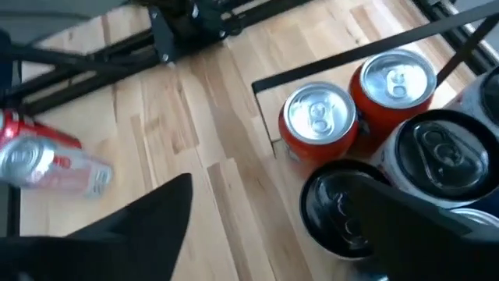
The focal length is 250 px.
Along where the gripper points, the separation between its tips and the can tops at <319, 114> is 9.6 centimeters.
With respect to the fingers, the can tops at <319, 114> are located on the right.
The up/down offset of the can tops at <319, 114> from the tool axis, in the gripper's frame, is 0.5 centimeters up.
